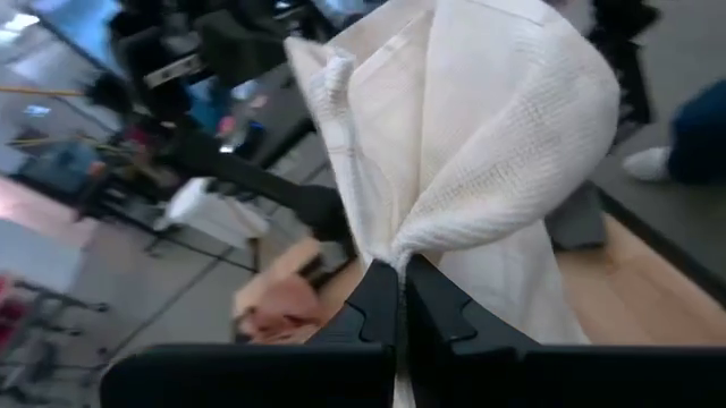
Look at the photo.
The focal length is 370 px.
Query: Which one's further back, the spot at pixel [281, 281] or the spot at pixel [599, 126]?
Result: spot at pixel [281, 281]
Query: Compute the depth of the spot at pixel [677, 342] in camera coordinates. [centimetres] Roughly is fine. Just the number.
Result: 38
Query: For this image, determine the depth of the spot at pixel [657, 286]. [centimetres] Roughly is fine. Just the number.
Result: 41
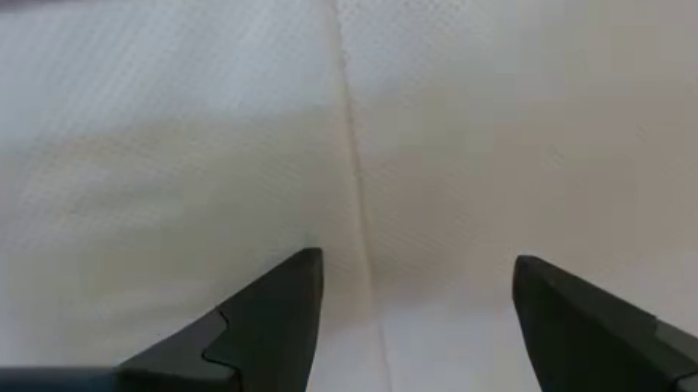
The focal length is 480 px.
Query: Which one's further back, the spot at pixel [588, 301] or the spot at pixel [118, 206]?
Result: spot at pixel [118, 206]
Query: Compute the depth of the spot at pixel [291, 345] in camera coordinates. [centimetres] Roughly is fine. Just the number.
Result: 8
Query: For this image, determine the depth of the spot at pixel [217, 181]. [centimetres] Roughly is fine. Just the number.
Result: 10
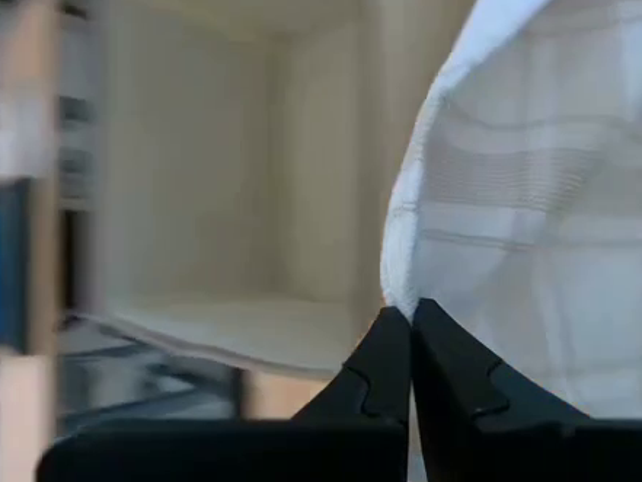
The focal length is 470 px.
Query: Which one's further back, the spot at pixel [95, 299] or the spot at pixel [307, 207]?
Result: spot at pixel [307, 207]
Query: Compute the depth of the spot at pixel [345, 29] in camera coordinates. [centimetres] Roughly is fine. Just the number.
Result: 46
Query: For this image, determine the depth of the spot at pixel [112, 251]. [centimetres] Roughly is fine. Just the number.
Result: 37
